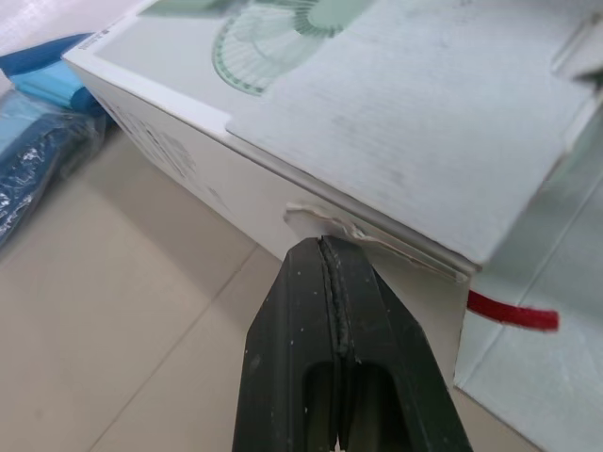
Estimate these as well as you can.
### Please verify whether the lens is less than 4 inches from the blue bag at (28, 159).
no

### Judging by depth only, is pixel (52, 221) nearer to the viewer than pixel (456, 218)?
no

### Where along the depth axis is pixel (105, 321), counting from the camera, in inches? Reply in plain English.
Seen from the camera, pixel (105, 321) lies at a depth of 7.5 inches.

